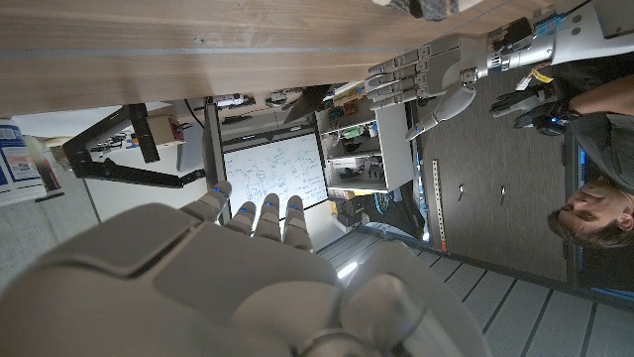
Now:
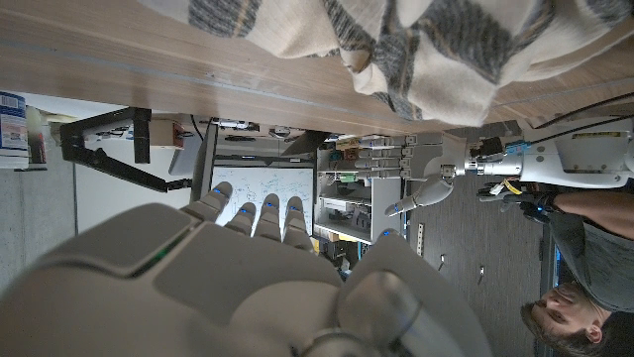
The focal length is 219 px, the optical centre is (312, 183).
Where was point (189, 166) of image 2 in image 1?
[196, 157]
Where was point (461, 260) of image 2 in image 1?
[480, 185]
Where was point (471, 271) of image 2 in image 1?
[491, 194]
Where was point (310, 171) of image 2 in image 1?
[312, 136]
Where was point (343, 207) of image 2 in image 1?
[353, 164]
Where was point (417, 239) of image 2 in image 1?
[433, 176]
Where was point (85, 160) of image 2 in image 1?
[97, 173]
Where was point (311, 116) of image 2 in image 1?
[309, 67]
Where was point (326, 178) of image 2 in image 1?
[330, 139]
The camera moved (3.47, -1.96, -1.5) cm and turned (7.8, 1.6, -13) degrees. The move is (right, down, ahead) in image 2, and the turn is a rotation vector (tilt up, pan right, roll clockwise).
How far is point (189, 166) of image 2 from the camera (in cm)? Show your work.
Same point in image 1: (196, 157)
Lens distortion: small
Without the rotation = (196, 157) rotated by (-7.8, -1.6, 13) degrees = (195, 160)
Parallax in x = 195 - 189 = 6 px, too small to triangulate
Estimated depth: about 130.1 cm
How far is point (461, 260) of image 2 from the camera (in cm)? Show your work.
Same point in image 1: (480, 185)
Lens distortion: small, but non-square pixels can throw off triangulation
Estimated depth: about 182.4 cm
